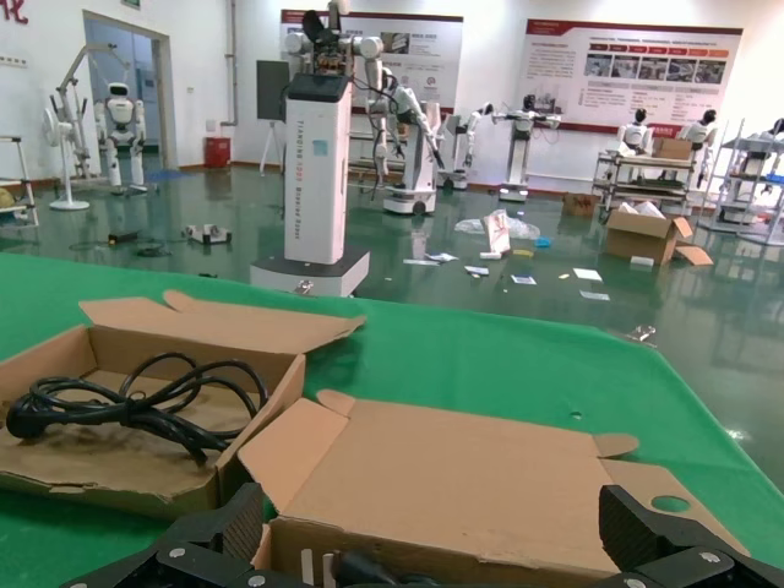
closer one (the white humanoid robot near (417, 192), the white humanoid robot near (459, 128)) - the white humanoid robot near (417, 192)
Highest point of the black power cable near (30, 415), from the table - 4.5 centimetres
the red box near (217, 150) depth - 655.2 centimetres
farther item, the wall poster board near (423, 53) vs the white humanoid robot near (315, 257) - the wall poster board
